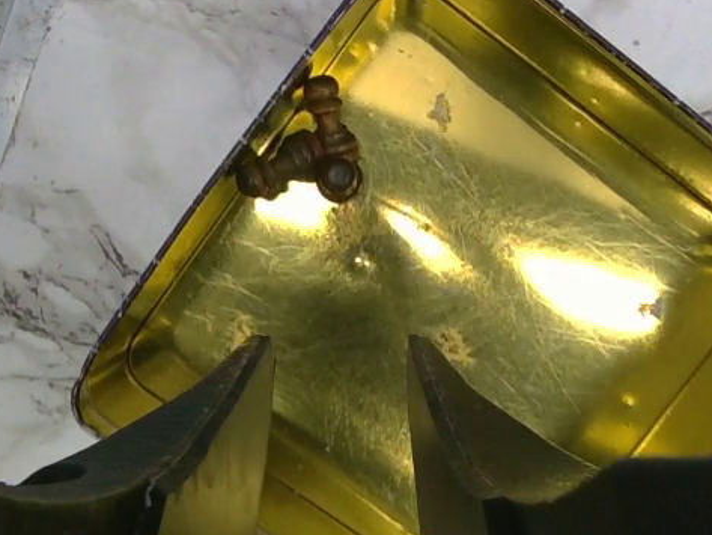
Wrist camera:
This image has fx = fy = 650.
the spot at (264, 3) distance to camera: 22.5 centimeters
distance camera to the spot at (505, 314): 23.1 centimeters
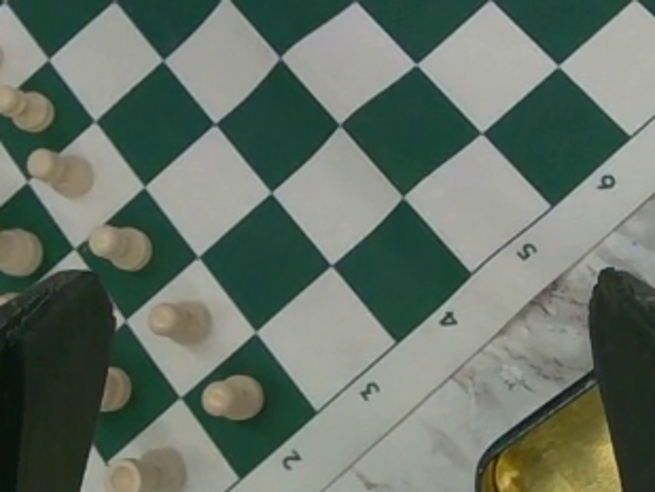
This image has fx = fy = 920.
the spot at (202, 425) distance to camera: 34.3 centimeters
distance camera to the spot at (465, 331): 32.2 centimeters
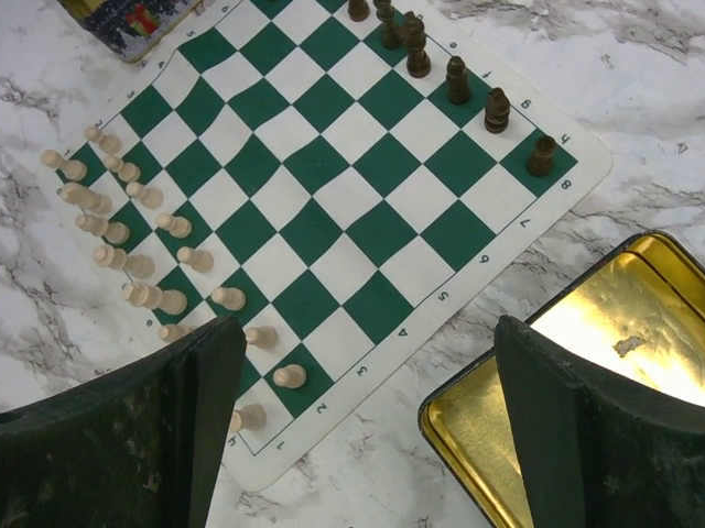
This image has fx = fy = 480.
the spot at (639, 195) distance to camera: 29.8 centimeters
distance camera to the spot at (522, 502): 27.5 centimeters
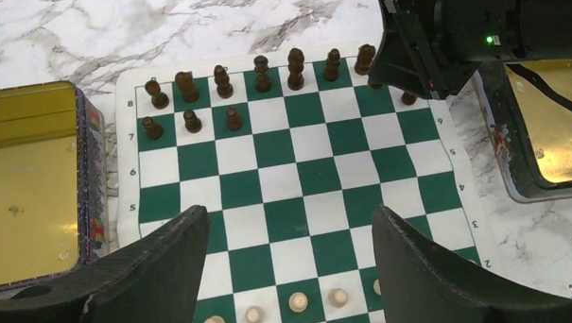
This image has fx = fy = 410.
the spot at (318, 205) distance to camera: 38.0 centimeters
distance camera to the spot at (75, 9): 46.9 centimeters
